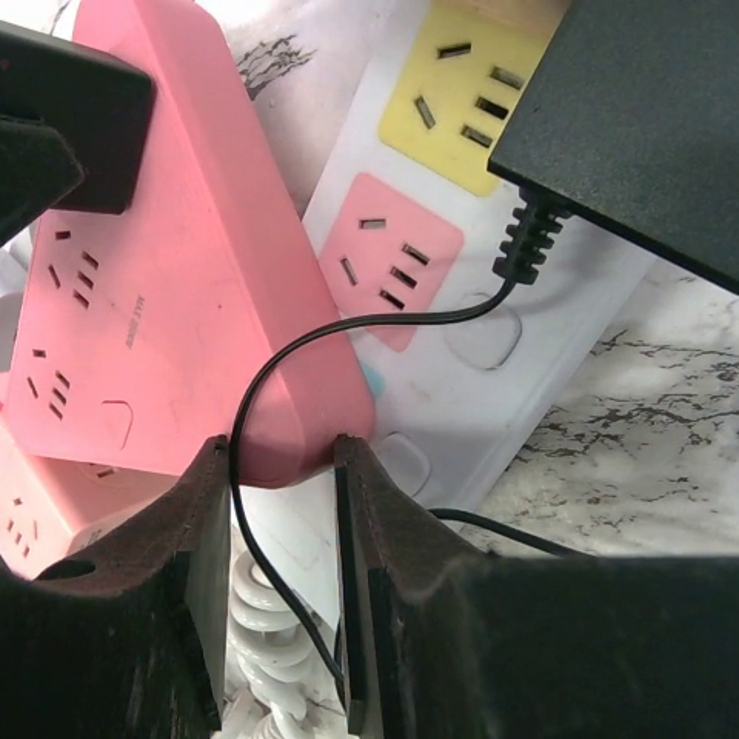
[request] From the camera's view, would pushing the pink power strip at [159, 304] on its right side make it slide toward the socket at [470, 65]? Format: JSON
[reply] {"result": "no"}
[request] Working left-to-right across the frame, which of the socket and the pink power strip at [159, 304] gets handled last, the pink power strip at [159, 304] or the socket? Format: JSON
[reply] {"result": "the socket"}
